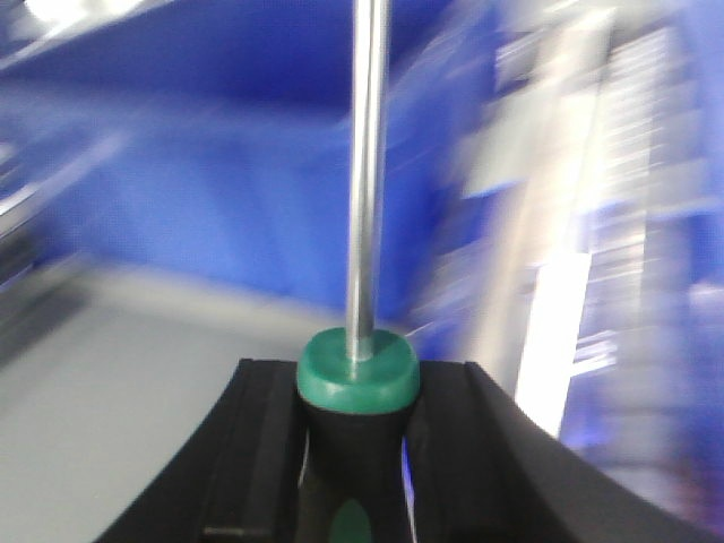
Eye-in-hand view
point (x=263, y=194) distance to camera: 352 mm
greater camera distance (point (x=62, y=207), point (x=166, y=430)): Point (x=62, y=207)
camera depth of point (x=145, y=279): 460 mm
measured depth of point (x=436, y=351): 357 mm
